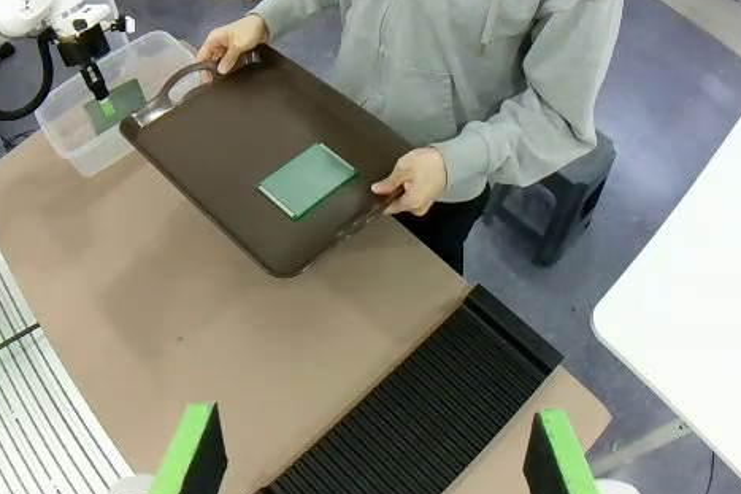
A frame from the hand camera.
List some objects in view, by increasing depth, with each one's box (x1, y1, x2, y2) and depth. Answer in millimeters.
- clear plastic bin: [36, 32, 195, 176]; 1131 mm
- dark gray stool: [484, 132, 616, 265]; 1650 mm

